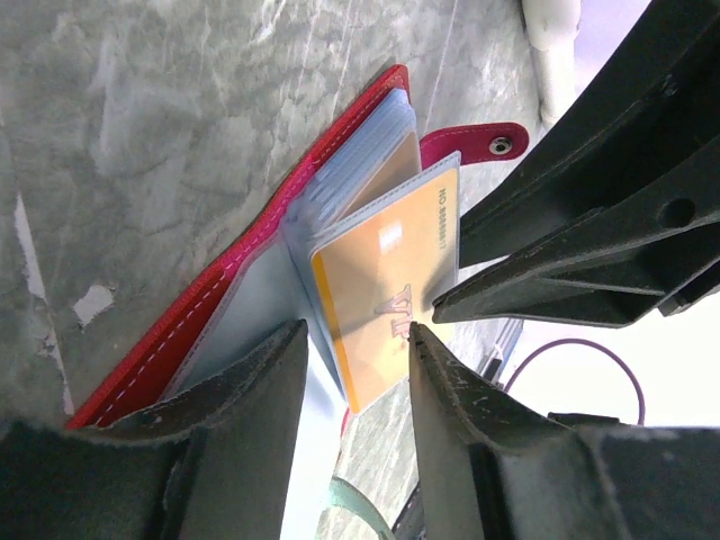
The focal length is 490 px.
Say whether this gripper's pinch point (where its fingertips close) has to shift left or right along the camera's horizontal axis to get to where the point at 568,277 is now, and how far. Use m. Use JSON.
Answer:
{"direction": "right", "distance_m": 0.071}

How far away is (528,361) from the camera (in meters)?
0.690

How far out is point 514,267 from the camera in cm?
15.5

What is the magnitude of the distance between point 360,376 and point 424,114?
113mm

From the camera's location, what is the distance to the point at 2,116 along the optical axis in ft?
0.232

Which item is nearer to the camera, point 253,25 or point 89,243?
point 89,243

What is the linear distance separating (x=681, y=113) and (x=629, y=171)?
2.4cm

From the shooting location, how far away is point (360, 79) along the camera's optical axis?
154mm

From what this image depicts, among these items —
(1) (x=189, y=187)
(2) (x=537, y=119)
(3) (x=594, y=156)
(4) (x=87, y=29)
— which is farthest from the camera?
(2) (x=537, y=119)

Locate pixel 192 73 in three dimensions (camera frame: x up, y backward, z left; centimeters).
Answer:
(3.9, -9.7, 3.3)

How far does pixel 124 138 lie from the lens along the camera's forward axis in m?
0.088

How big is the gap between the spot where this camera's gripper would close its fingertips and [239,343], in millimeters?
37

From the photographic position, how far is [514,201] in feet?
0.535

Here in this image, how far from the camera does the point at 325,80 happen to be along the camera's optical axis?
138 mm

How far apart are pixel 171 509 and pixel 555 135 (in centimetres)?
15.2

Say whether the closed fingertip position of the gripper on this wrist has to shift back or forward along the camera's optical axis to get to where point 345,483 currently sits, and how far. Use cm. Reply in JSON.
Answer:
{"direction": "forward", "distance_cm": 4.2}

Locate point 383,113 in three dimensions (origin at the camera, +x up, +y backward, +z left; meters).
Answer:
(0.051, -0.158, -0.008)

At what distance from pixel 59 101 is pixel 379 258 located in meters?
0.088

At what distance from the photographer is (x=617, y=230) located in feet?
0.461

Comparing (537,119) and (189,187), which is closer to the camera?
(189,187)

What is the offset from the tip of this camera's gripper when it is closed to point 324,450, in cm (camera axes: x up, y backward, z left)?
(-5.0, -3.3, 1.2)

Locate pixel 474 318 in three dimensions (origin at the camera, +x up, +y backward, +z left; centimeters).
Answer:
(-1.8, -17.3, -4.1)

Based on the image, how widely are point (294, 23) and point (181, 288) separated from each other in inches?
2.75

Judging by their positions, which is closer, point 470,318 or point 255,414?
point 255,414

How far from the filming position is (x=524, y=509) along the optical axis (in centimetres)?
4.4

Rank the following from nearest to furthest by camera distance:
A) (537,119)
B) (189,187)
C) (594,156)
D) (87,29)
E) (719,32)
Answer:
(87,29)
(189,187)
(719,32)
(594,156)
(537,119)

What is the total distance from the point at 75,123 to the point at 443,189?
97 millimetres
